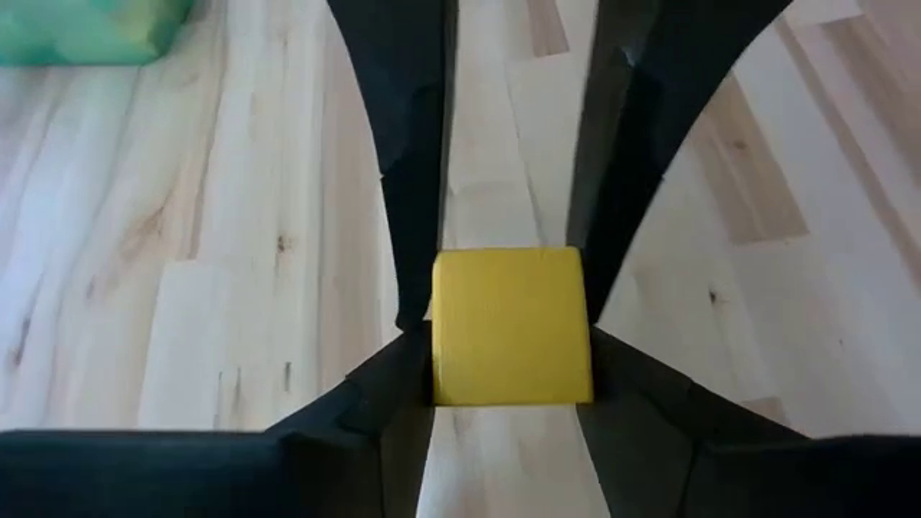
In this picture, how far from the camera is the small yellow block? It's about 8.7 cm away.
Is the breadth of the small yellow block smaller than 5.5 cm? yes
